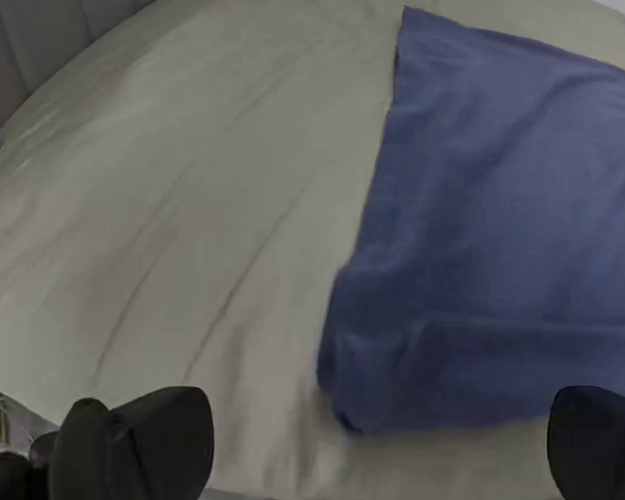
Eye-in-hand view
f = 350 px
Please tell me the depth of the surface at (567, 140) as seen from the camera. 235 mm
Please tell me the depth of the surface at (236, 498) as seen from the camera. 128 mm
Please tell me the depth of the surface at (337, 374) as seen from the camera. 152 mm
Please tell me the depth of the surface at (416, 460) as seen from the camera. 132 mm
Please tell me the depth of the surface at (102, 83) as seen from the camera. 357 mm
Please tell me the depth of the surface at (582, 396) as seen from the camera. 67 mm
